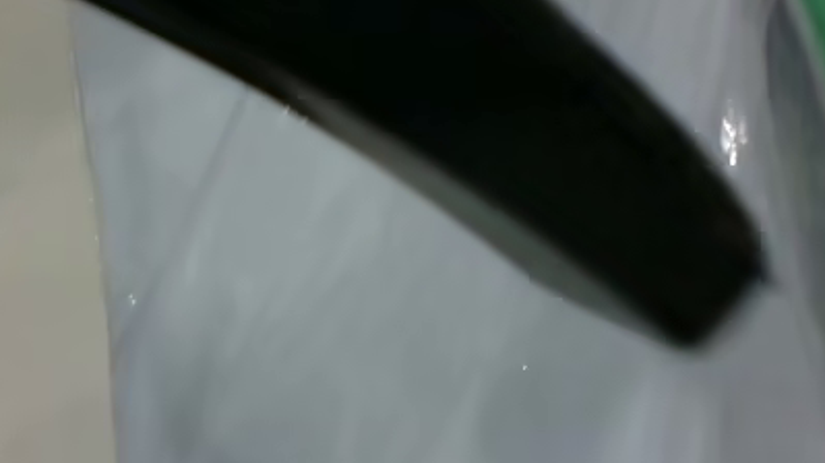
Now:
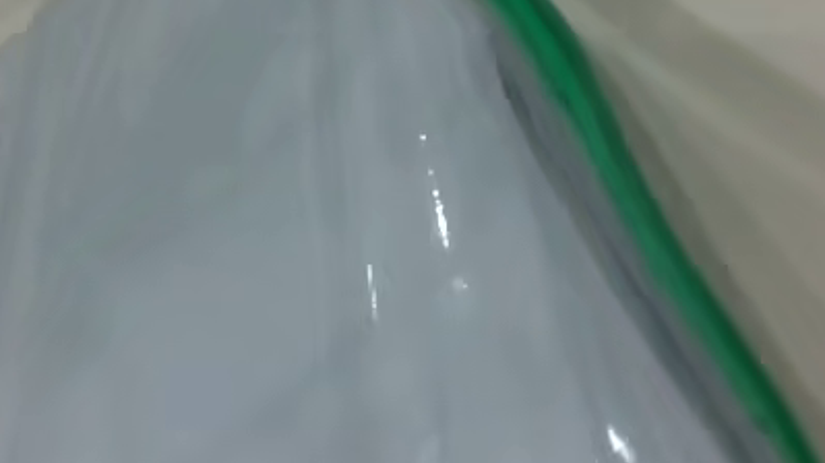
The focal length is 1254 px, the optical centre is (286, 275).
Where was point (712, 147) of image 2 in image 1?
out of view
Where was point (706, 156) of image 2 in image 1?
out of view
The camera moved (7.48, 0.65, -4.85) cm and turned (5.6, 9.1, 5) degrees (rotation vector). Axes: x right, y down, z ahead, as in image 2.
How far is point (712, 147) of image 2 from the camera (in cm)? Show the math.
Match in image 1: out of view, so can't triangulate
Depth ≈ 23.0 cm
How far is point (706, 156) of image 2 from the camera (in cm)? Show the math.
Match in image 1: out of view, so can't triangulate
Depth ≈ 23.0 cm
